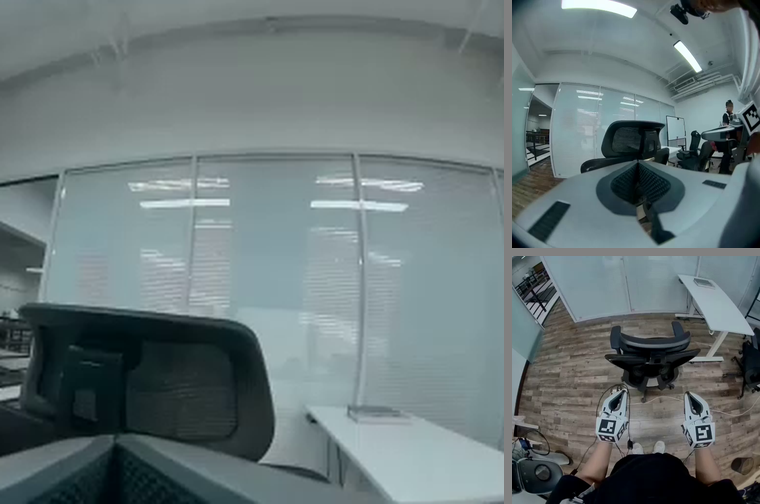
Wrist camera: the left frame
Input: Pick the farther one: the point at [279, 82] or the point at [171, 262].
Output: The point at [279, 82]
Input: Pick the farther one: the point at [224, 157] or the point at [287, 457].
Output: The point at [224, 157]
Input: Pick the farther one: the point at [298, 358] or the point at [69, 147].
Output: The point at [69, 147]
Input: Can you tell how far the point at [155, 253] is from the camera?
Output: 1.9 m
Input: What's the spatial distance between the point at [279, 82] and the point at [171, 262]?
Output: 1.5 m
